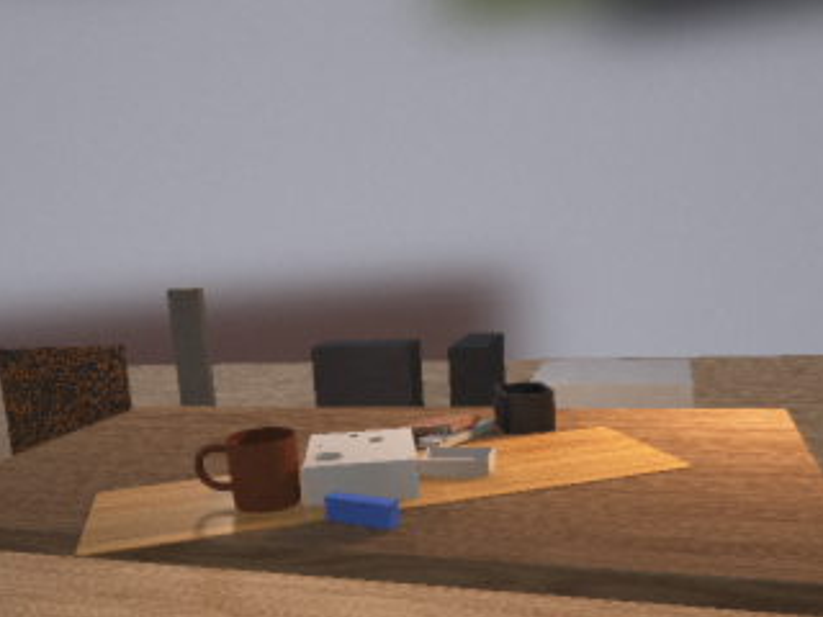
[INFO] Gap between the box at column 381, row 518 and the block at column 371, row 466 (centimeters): 3.4
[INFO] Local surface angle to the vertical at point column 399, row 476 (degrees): 0
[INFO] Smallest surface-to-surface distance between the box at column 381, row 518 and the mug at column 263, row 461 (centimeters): 5.8
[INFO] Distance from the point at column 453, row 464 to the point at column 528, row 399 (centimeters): 21.0
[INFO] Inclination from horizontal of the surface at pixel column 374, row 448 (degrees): 0
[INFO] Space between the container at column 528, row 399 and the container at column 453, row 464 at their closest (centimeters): 13.7
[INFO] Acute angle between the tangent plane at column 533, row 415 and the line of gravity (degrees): 0
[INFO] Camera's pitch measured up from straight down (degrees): 84
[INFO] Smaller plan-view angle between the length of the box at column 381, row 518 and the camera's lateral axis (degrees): 29
